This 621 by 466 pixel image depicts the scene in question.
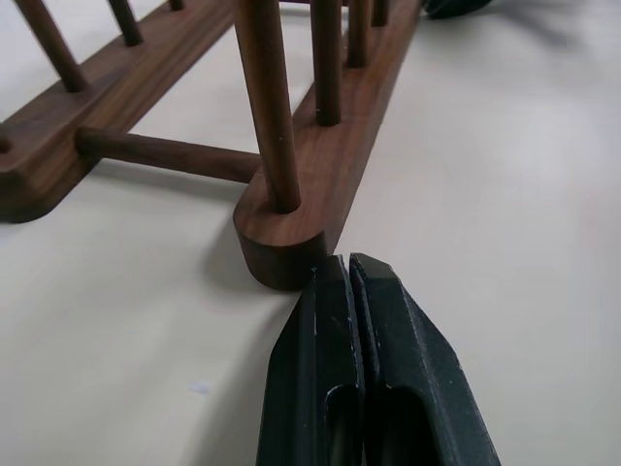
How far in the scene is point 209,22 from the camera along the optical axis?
0.20 meters

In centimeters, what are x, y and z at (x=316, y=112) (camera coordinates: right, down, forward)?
(0.2, -3.9, 12.2)

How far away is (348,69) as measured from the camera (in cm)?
14.4

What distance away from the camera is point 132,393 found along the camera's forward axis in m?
0.09

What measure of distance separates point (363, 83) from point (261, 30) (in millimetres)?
76

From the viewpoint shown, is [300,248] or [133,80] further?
[133,80]

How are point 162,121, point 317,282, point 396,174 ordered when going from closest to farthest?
1. point 317,282
2. point 396,174
3. point 162,121

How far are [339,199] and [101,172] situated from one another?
9.3 centimetres

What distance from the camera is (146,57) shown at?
164mm

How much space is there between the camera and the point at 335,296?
76 millimetres

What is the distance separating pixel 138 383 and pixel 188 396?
0.044 ft

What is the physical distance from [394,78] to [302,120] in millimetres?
62

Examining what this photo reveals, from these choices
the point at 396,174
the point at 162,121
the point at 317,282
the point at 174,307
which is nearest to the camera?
the point at 317,282

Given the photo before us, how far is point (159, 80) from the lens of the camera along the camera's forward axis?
17.4cm

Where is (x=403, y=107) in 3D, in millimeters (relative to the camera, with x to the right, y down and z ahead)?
(39, -53, 160)

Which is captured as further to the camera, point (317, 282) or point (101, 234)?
point (101, 234)

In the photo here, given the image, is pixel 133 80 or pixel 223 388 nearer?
pixel 223 388

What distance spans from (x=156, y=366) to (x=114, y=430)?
0.052 ft

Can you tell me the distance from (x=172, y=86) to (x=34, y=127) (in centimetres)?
6.8

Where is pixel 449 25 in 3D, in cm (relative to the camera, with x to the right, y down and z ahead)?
(7.5, -11.3, 20.5)

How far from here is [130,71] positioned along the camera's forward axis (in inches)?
6.17

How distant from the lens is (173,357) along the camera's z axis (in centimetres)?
9.5

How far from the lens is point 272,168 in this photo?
9.0 centimetres
